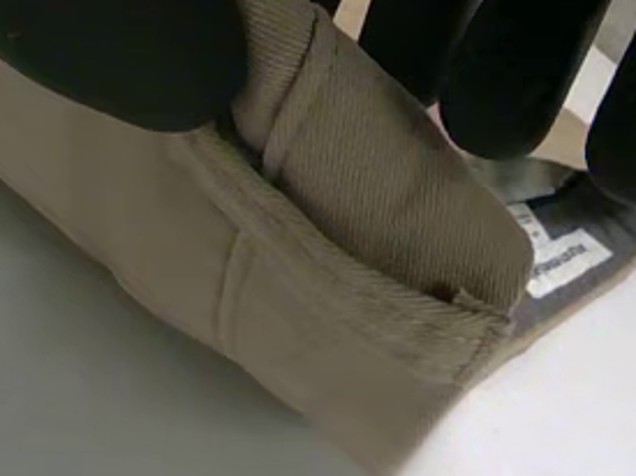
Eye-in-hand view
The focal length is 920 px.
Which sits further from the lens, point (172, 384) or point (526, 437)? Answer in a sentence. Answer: Point (526, 437) is further.
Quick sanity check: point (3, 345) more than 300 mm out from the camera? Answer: no
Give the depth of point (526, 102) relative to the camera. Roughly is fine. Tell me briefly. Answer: Looks like 124 mm.
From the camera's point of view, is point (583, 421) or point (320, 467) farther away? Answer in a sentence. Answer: My answer is point (583, 421).
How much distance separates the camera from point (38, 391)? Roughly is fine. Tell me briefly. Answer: Approximately 182 mm.
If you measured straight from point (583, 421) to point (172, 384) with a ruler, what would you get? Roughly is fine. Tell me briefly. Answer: Somewhere around 139 mm.
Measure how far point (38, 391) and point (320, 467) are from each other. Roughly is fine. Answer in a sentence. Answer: I get 64 mm.
